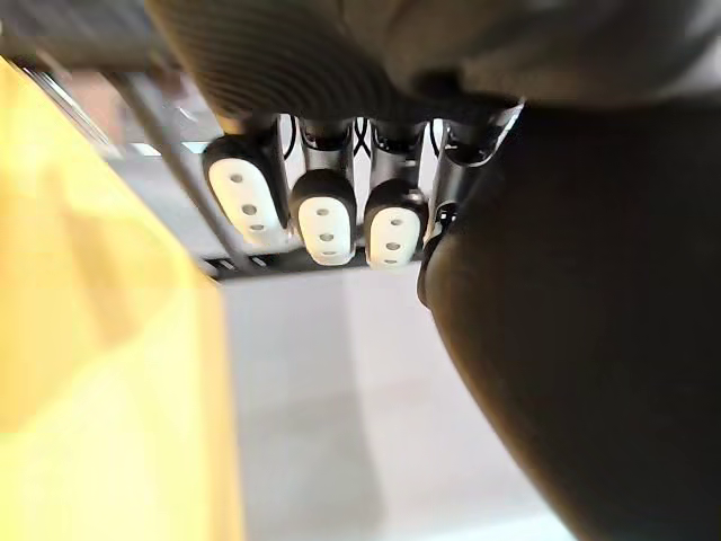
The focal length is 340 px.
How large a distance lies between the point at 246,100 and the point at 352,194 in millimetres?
39

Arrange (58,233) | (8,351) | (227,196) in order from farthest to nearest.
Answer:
(58,233) > (8,351) > (227,196)

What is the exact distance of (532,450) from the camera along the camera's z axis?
0.06 m

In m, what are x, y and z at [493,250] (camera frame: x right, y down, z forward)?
(0.026, -0.006, 0.070)

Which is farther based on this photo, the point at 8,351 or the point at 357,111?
the point at 8,351

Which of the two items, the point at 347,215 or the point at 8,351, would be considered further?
the point at 8,351

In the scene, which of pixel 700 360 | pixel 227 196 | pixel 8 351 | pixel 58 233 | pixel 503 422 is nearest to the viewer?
pixel 700 360

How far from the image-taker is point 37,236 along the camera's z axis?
0.615ft

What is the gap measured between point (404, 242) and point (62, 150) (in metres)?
0.25

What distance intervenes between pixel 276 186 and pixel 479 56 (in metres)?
0.06

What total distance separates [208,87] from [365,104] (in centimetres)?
2.8

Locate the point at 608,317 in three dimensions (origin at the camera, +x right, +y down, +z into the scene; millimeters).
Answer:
(38, 6, 54)

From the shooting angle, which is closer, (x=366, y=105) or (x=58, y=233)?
(x=366, y=105)

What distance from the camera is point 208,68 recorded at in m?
0.06

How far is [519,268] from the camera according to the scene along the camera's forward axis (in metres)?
0.07

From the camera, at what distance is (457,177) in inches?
3.48

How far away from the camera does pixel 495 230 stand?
70 mm

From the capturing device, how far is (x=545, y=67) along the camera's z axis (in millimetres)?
50

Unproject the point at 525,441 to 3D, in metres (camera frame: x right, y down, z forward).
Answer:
(0.029, 0.030, 0.064)

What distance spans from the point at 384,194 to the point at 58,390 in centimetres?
21.4

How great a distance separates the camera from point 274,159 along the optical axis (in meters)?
0.08

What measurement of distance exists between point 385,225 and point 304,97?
41 millimetres

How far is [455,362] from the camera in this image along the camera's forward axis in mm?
80
